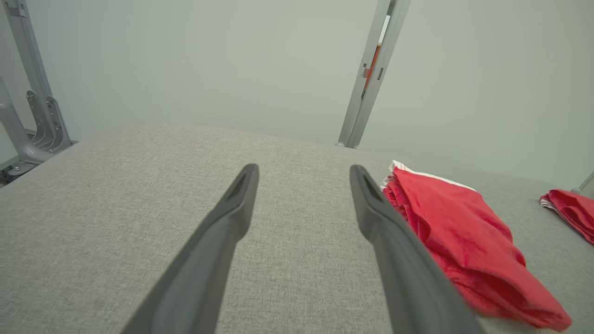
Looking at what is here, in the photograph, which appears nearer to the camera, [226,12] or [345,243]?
[345,243]

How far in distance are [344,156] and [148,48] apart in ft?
2.11

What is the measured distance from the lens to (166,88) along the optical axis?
0.70 m

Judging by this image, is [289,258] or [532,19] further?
[532,19]

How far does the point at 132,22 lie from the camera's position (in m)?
0.61

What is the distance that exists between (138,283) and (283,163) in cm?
22.6

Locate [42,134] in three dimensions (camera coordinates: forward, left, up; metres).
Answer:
(0.743, 0.881, 0.085)

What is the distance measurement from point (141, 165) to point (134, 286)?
0.17 m

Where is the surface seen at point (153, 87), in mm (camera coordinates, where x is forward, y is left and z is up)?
(698, 445, 222)

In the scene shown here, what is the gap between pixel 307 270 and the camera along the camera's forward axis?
0.21 m

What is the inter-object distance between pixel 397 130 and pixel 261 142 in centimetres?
52.6

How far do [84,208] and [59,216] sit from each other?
0.82 inches

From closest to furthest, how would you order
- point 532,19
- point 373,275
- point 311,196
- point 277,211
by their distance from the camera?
1. point 373,275
2. point 277,211
3. point 311,196
4. point 532,19

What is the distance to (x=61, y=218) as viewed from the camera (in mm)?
215

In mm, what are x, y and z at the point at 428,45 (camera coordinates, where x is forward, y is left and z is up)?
(618, -366, 316)

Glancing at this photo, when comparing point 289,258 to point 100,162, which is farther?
point 100,162

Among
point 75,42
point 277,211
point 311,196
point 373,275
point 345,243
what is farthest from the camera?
point 75,42

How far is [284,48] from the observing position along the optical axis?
63.2 centimetres

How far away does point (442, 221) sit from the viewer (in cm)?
22.3

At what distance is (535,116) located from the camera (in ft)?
2.32

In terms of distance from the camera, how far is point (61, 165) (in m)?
0.29

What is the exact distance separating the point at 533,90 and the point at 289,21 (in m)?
0.77

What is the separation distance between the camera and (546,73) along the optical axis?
0.64 meters
